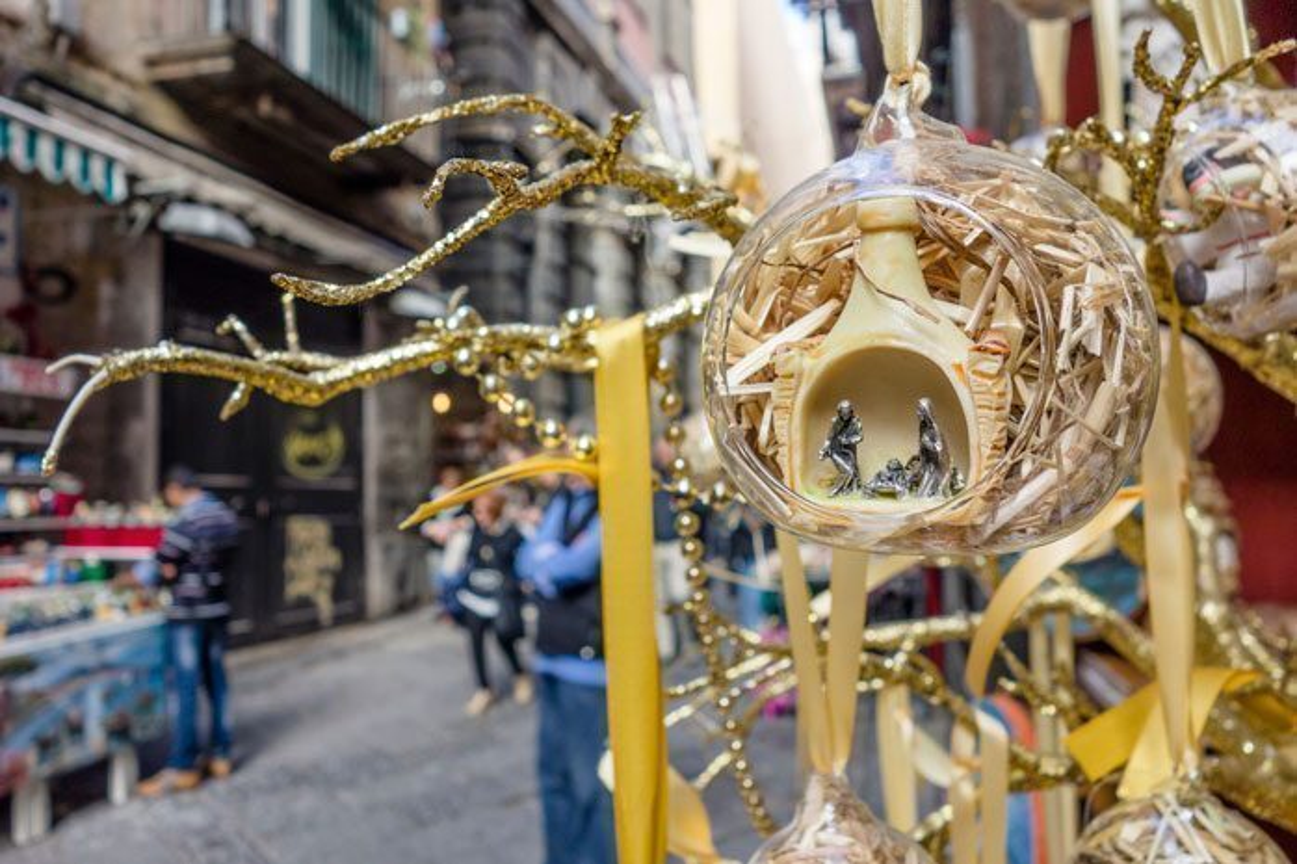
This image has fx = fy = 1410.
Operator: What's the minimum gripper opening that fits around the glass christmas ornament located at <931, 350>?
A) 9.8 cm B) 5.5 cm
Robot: A
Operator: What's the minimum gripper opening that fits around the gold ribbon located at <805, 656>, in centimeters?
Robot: 0.7 cm.
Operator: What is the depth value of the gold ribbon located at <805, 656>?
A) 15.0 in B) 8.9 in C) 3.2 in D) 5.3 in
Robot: A
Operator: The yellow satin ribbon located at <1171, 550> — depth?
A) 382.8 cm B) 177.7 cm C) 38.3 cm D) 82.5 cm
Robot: C
